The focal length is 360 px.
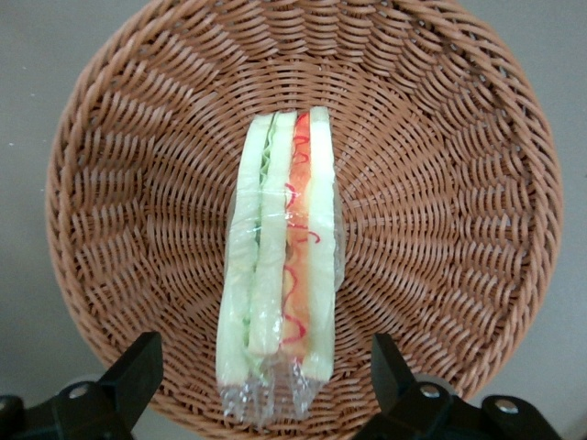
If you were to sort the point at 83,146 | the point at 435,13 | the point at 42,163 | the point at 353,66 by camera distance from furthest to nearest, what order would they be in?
the point at 42,163, the point at 353,66, the point at 83,146, the point at 435,13

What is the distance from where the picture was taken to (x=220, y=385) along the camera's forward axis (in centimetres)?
13.7

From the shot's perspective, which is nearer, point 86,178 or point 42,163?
point 86,178

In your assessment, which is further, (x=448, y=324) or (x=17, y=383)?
(x=17, y=383)

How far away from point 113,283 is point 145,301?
0.98 inches

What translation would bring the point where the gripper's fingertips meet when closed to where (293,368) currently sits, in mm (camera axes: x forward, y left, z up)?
(-22, -11, -5)

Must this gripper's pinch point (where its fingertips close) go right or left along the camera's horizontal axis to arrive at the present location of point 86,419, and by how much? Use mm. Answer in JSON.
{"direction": "left", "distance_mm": 42}

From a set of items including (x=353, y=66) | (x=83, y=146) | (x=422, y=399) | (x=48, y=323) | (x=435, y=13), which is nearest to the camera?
(x=422, y=399)

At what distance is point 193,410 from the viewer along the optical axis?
235mm

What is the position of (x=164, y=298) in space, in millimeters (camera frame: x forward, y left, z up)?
(256, 95, -53)

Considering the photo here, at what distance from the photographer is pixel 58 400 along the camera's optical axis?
3.96 inches

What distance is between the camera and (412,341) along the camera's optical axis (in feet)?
0.829

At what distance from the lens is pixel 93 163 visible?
208mm

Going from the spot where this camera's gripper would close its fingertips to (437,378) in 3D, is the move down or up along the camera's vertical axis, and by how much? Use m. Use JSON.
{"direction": "down", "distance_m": 0.028}

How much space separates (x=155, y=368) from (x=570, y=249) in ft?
0.938

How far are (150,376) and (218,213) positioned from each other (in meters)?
0.125

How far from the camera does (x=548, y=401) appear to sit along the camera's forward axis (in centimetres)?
28.5

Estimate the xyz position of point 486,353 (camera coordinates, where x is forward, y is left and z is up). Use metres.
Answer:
(0.212, -0.114, -0.077)

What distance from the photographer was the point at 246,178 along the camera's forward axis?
17.4 centimetres

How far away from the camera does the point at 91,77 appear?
18.9 cm

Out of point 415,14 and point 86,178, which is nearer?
point 415,14

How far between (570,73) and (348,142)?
0.155m

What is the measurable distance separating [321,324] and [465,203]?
0.149m

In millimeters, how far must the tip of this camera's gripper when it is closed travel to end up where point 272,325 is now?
24

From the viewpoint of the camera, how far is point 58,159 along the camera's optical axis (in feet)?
0.652

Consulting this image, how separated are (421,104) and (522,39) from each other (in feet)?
0.269

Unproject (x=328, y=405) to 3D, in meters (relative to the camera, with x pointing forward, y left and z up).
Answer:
(0.245, -0.023, -0.125)
